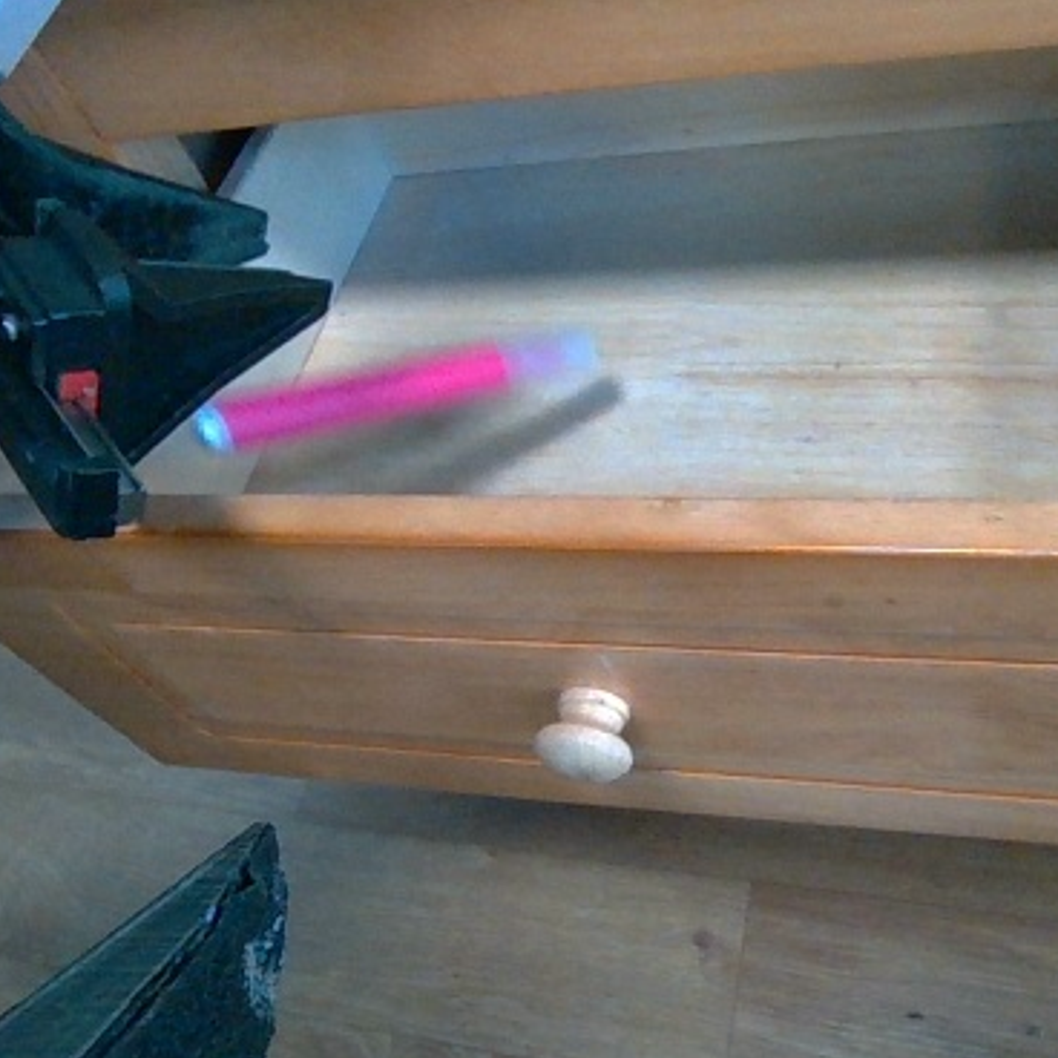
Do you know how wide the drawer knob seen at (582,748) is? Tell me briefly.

Around 20 millimetres, I'd say.

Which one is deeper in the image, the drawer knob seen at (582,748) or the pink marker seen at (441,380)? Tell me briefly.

It would be the pink marker.

